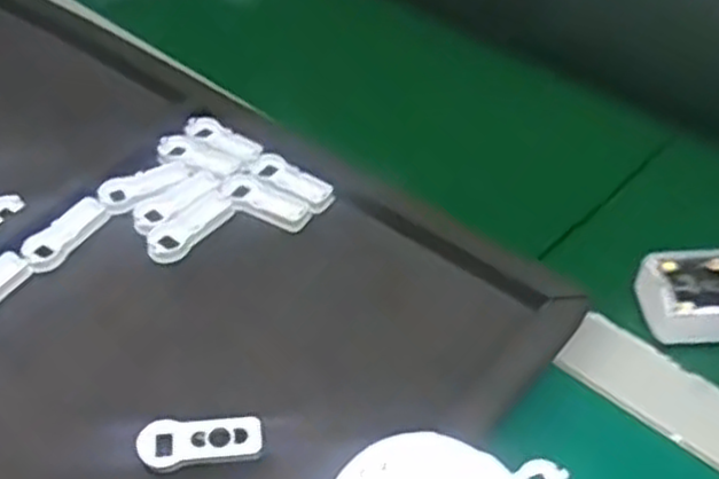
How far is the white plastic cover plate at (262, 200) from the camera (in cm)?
49.5
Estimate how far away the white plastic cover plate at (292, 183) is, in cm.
50.8
